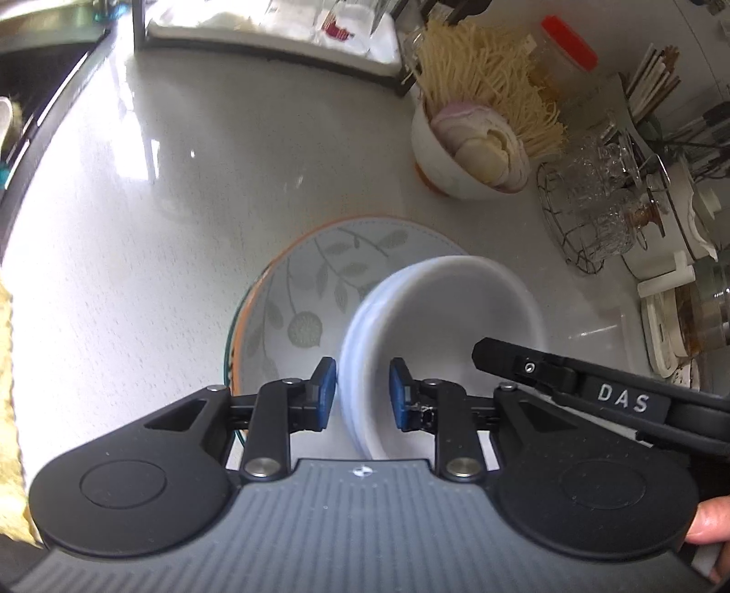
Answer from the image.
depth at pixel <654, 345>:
42.1 centimetres.
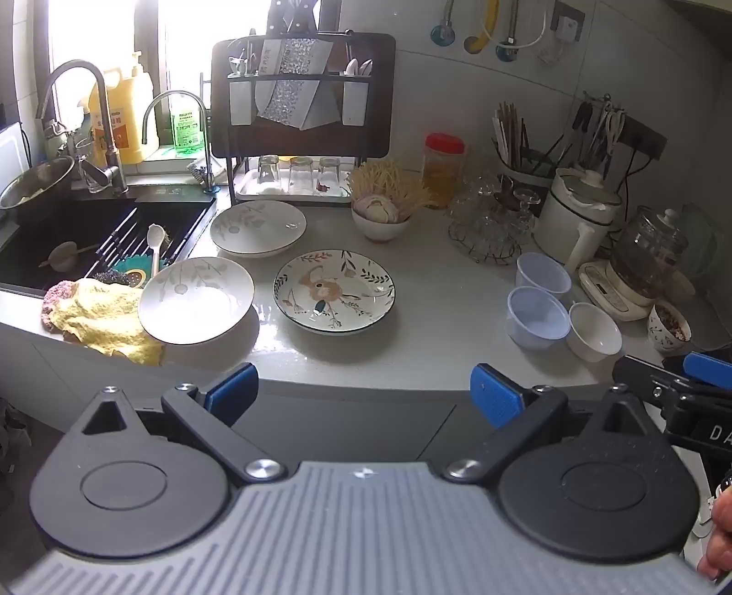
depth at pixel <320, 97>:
60.6 centimetres.
